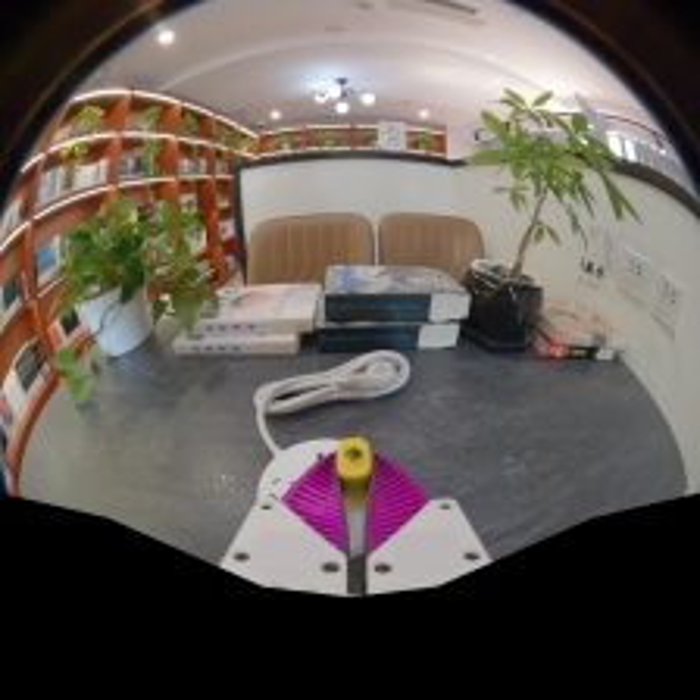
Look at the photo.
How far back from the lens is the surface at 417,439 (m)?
Depth: 0.256 metres.
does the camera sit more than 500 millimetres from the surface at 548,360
no
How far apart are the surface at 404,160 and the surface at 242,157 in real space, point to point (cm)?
About 334.1 centimetres, straight-line.
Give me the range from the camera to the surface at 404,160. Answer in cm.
About 113.6 centimetres.
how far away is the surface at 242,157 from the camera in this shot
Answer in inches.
Looks like 122.1 inches.
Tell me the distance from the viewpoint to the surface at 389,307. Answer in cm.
Roughly 35.9 centimetres from the viewpoint.
